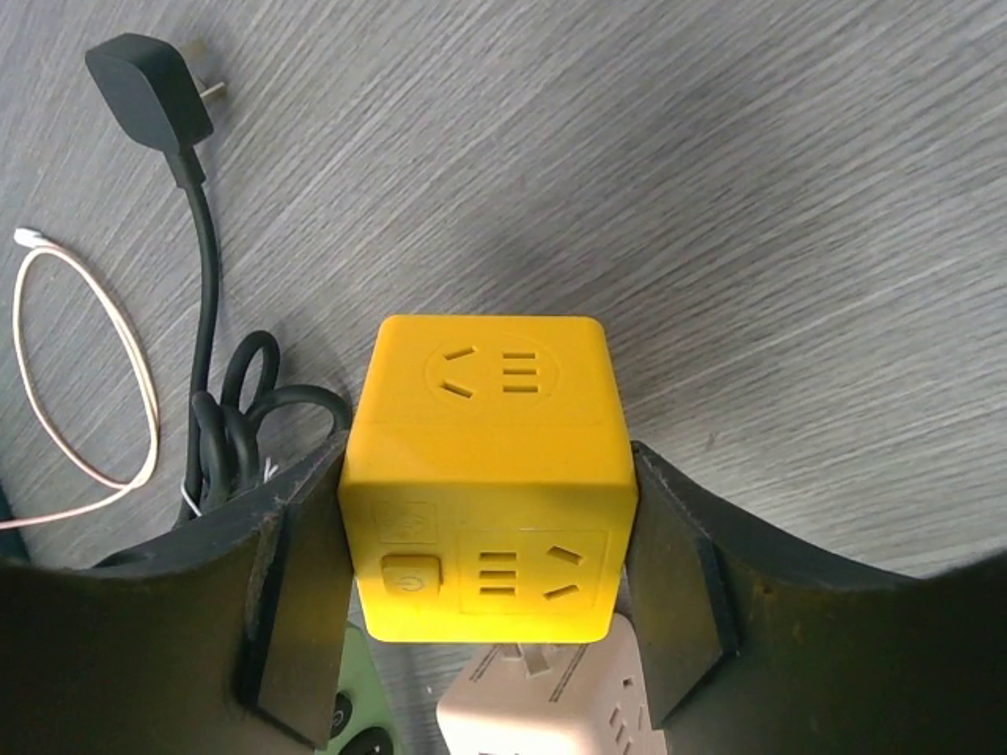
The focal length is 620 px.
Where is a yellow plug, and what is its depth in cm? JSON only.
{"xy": [488, 486], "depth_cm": 11.4}
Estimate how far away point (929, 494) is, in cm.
16.3
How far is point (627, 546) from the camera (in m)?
0.122
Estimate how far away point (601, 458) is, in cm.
11.8
